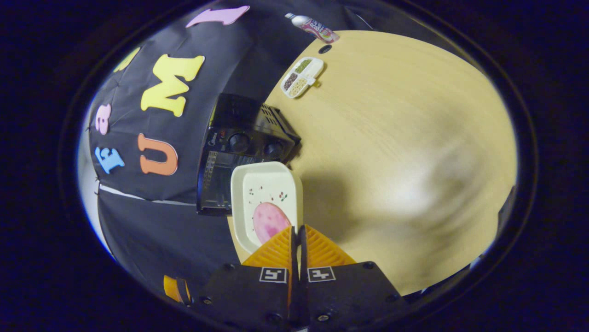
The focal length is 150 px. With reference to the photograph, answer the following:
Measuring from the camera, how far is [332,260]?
0.08m

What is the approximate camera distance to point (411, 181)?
0.479ft

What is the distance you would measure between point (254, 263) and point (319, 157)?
0.803 ft

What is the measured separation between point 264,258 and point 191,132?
2.665 ft

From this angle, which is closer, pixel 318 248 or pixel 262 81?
pixel 318 248

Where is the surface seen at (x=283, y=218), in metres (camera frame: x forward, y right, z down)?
(0.155, -0.014, 0.062)

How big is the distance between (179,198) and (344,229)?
121.2 cm

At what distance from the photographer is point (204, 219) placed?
0.77 m

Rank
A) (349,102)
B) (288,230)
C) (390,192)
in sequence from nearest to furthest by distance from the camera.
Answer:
(288,230)
(390,192)
(349,102)

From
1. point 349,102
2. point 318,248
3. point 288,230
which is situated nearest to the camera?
point 318,248

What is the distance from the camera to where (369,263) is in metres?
0.06

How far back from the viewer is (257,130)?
255 millimetres

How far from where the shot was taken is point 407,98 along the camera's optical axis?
146 mm

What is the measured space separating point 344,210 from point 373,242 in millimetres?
81

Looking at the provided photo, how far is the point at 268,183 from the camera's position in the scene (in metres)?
0.18

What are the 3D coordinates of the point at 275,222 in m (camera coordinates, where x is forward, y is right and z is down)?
(0.163, -0.024, 0.073)

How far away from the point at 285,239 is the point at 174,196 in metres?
1.20

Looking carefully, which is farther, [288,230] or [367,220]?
[367,220]

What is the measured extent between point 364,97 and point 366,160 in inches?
5.09

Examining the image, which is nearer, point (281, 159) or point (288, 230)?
point (288, 230)

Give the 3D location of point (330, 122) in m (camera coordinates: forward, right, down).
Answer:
(0.271, 0.068, -0.105)

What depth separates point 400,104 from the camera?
0.16m

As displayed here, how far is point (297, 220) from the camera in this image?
5.32 inches
